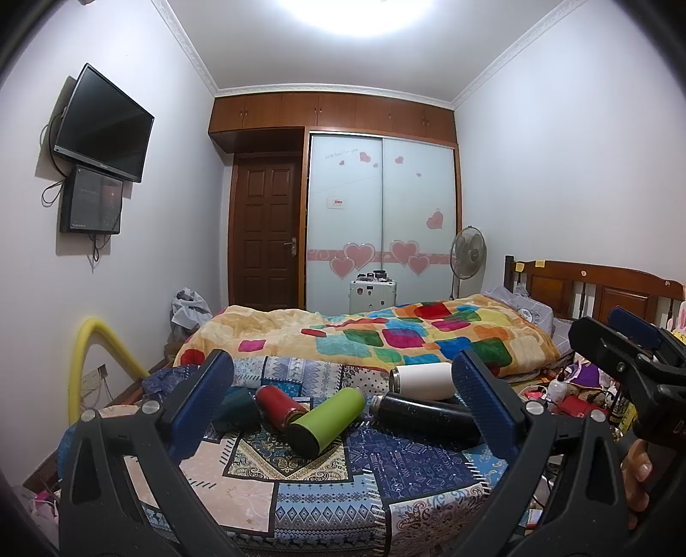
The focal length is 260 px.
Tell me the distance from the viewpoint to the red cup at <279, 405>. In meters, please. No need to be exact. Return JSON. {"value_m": 0.41}
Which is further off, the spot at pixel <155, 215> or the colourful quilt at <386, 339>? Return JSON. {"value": "spot at pixel <155, 215>"}
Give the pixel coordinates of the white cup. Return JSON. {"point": [422, 381]}
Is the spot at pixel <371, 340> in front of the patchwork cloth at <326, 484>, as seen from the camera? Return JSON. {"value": false}
